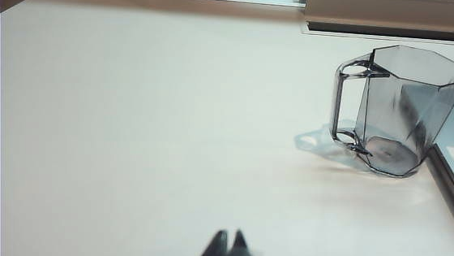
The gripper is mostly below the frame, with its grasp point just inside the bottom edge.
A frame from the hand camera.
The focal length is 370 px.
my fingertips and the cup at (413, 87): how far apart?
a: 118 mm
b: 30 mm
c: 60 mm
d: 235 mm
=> d
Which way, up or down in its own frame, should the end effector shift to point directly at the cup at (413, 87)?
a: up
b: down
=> b
